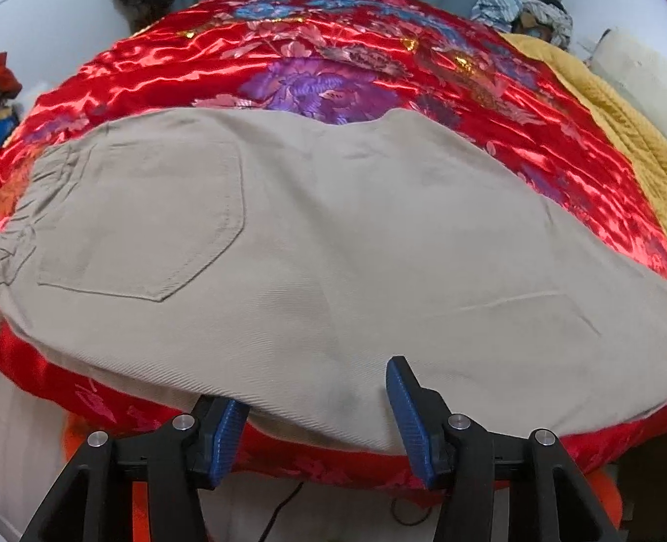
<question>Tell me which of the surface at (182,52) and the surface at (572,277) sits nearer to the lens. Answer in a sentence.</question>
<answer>That's the surface at (572,277).</answer>
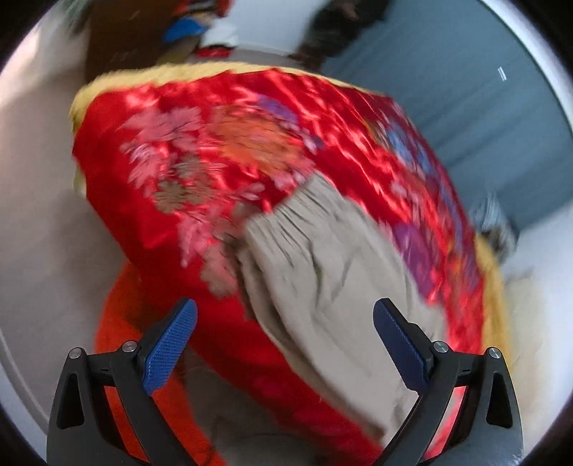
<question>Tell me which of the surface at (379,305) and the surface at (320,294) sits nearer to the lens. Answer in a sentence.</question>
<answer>That's the surface at (379,305).</answer>
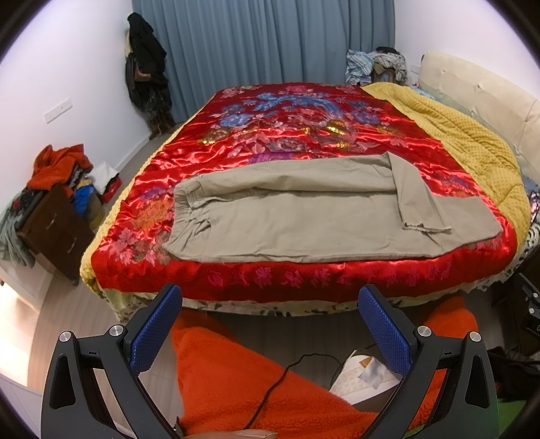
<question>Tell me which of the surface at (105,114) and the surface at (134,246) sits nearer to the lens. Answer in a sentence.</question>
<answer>That's the surface at (134,246).</answer>
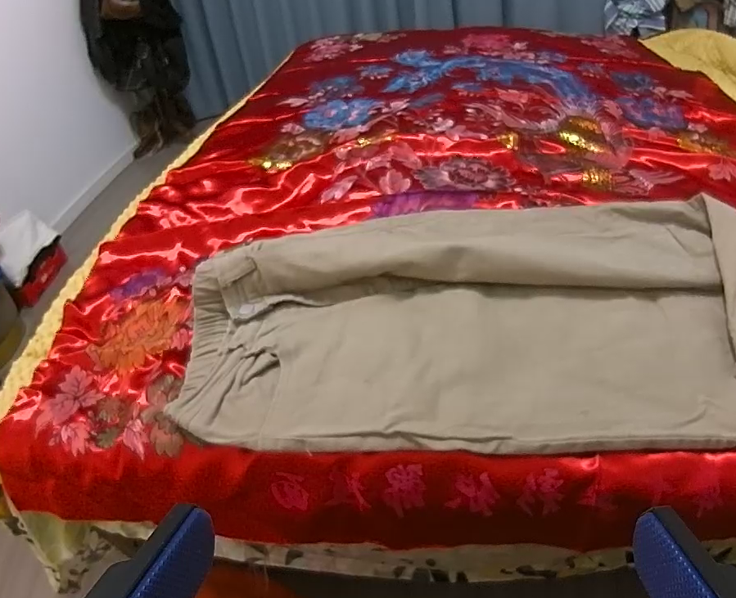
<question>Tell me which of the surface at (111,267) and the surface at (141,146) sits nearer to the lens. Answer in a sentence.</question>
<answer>That's the surface at (111,267).</answer>
